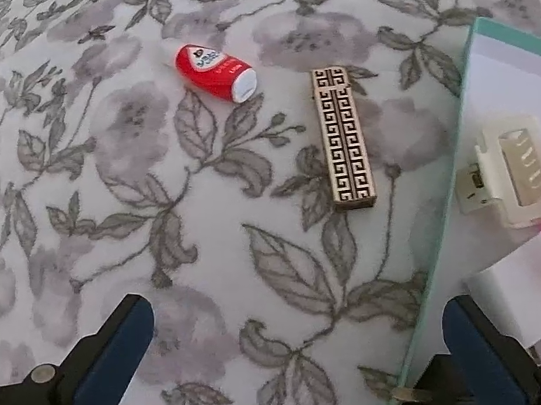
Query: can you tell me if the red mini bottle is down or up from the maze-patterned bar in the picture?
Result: up
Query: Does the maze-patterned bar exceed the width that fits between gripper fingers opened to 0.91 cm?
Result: yes
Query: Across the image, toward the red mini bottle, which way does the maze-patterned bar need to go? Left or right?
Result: left
